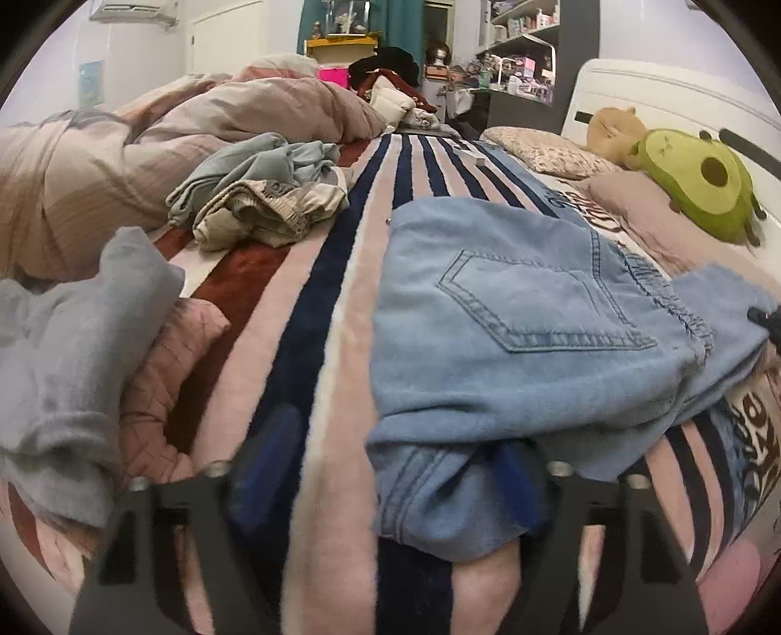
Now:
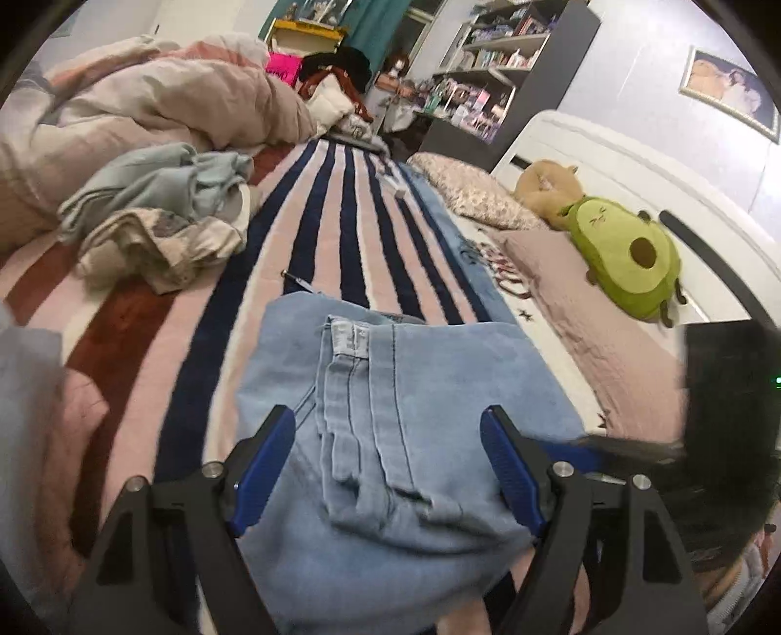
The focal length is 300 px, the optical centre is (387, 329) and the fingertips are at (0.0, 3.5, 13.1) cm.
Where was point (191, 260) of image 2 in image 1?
[302, 213]
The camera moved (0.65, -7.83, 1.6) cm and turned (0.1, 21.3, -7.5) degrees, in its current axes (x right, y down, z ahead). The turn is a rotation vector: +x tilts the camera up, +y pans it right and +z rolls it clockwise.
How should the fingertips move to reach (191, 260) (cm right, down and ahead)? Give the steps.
In image 1: (302, 213)
Lens distortion: large, but it mostly cancels out here
With the camera's turn undone = (302, 213) rotated by (-0.1, -21.3, 7.5) degrees = (182, 171)
Disparity in y = 171 - 260 = -89 px
Pixels from centre = 171 - 329 = -158 px
Depth = (focal length × move down - pixels from centre × move ahead) / disparity = (300 × (-7.83) - (-158) × 1.6) / (-89) = (-2349 - (-252.8)) / (-89) = -2096.2 / (-89) = 23.6 cm
Right of the camera ≈ -18.7 cm
Down from the camera ≈ -6.6 cm
Offset = (right, down, depth) - fingertips = (-18.7, -6.6, 23.6) - (0.0, 3.5, 13.1) = (-18.7, -10.1, 10.5) cm
Between the fingers? no
